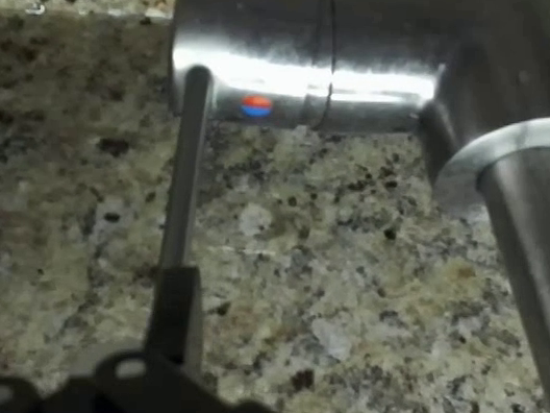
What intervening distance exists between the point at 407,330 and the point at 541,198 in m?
0.06

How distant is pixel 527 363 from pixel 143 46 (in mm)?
167

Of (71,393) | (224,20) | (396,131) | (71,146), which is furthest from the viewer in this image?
(71,146)

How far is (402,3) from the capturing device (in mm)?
206

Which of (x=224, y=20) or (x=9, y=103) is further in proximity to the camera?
(x=9, y=103)

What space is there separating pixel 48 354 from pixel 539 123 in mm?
146

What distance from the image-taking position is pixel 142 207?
0.24 metres

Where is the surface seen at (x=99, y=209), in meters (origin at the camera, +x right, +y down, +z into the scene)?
(-0.055, 0.001, 0.238)

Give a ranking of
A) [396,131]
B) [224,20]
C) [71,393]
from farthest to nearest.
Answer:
[396,131] → [224,20] → [71,393]

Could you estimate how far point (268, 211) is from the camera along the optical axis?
24.8cm

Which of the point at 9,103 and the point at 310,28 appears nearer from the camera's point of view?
the point at 310,28

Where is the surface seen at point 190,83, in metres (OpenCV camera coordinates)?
(-0.022, -0.032, 0.198)

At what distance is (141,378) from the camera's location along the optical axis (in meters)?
0.11

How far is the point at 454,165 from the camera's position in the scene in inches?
8.00

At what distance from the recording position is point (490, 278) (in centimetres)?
24.8

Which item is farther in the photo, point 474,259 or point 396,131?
point 474,259

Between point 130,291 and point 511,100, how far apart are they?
0.12 m

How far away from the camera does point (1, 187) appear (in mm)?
238

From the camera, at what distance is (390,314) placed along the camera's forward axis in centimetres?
23.5

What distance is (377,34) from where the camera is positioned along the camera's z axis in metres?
0.20

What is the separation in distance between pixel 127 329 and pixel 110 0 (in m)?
0.12

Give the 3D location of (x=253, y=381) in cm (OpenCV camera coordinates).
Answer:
(-0.6, 5.0, 21.8)

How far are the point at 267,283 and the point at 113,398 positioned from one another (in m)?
0.13
